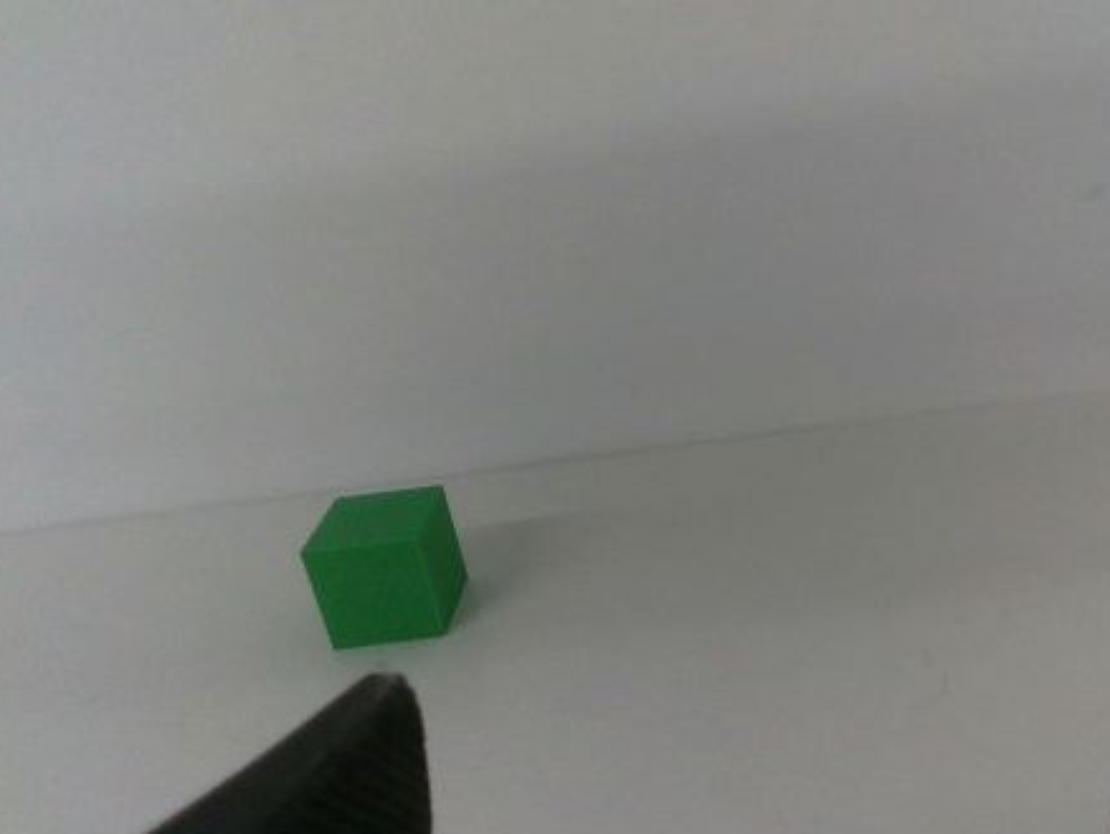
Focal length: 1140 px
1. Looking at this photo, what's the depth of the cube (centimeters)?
The cube lies at roughly 48.7 cm from the camera.
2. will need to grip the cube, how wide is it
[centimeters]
For the cube, the width is 6.8 cm.
